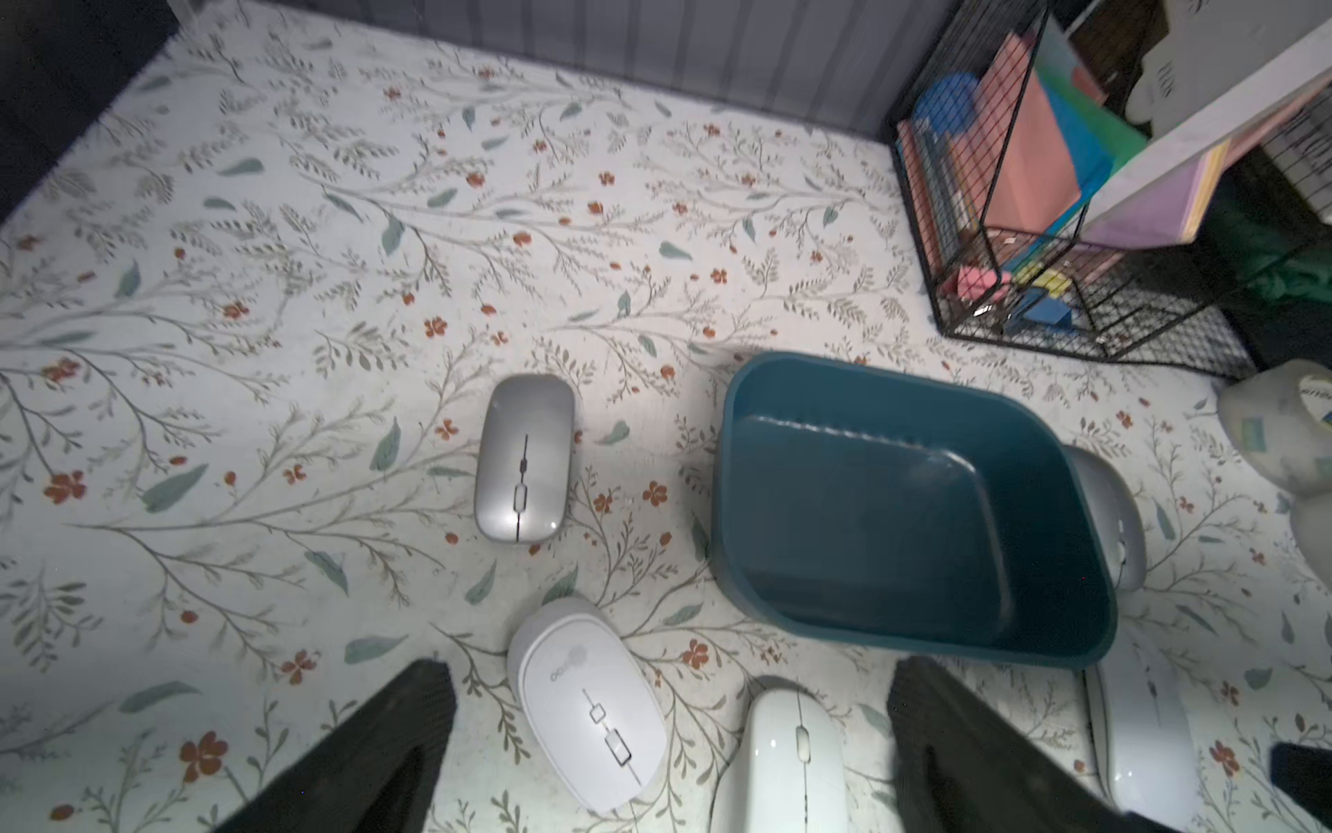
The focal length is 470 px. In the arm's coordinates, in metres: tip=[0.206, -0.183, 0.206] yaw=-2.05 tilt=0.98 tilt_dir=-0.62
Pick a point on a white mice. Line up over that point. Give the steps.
White mice: at (784, 779)
Spot straight below the gripper: (600, 684)
Offset right in the image: about 0.095 m
Offset up in the image: about -0.040 m
Image right, in the arm's axes = (cos(yaw), sin(yaw)) = (cos(-2.05), sin(-2.05)) = (-0.461, -0.887)
Image up, in the arm's axes = (-sin(yaw), cos(yaw)) = (0.887, -0.461)
Move = offset right * image right + offset up * image up = 0.095 * (-0.461, -0.887) + (-0.040) * (0.887, -0.461) = (-0.079, -0.066) m
New position = tip + move = (0.206, -0.183) + (-0.079, -0.066) = (0.127, -0.249) m
Distance to move = sqrt((-0.079)^2 + (-0.066)^2) = 0.103 m
Already lined up (within 0.02 m)? 0.103 >= 0.02, so no
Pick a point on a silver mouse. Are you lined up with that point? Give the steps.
Silver mouse: at (529, 414)
Spot straight below the gripper: (600, 684)
Offset right in the image: about -0.054 m
Offset up in the image: about 0.142 m
Image right, in the arm's axes = (cos(yaw), sin(yaw)) = (cos(-2.05), sin(-2.05)) = (-0.461, -0.887)
Image up, in the arm's axes = (-sin(yaw), cos(yaw)) = (0.887, -0.461)
Move = offset right * image right + offset up * image up = -0.054 * (-0.461, -0.887) + 0.142 * (0.887, -0.461) = (0.151, -0.018) m
New position = tip + move = (0.206, -0.183) + (0.151, -0.018) = (0.357, -0.201) m
Distance to move = sqrt(0.151^2 + (-0.018)^2) = 0.152 m
Lined up (within 0.02 m)? 0.152 >= 0.02, so no
